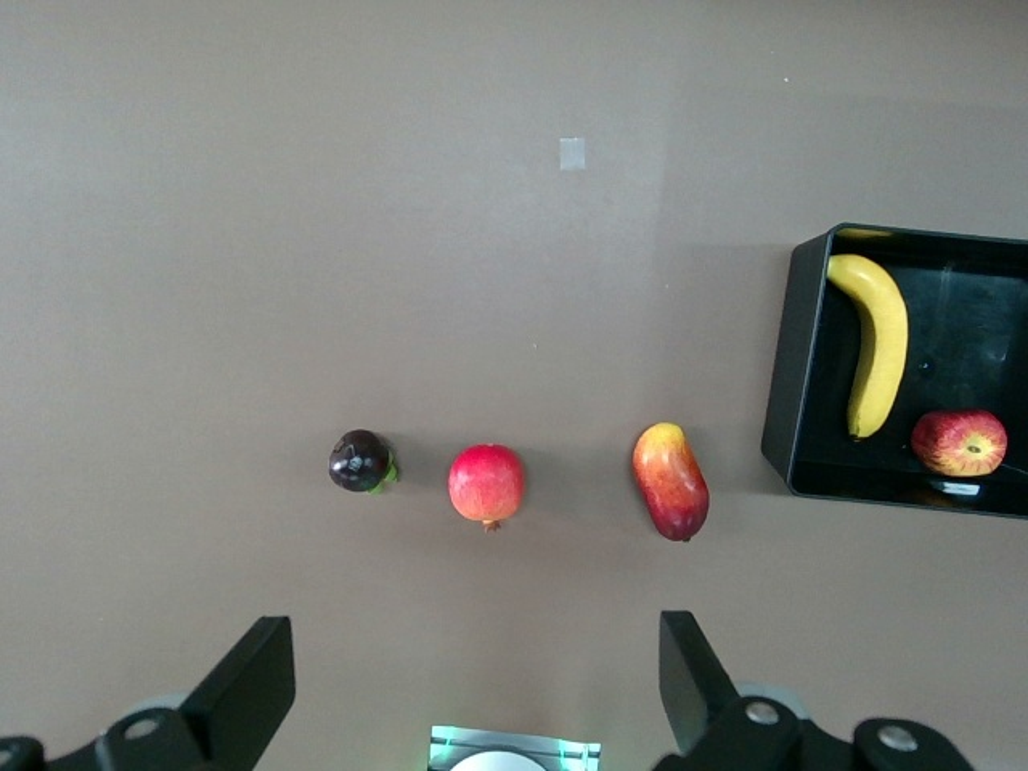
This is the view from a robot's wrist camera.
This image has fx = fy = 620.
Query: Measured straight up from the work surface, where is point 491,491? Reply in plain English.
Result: Relative to the work surface, the height of point 491,491 is 0.068 metres.
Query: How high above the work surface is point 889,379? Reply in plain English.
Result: Point 889,379 is 0.040 metres above the work surface.
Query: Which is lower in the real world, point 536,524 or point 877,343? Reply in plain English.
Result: The one that's lower is point 536,524.
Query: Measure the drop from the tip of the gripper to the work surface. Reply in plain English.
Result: The tool tip's height over the work surface is 0.491 metres.
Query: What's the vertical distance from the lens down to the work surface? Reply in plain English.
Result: The lens's height over the work surface is 0.642 metres.
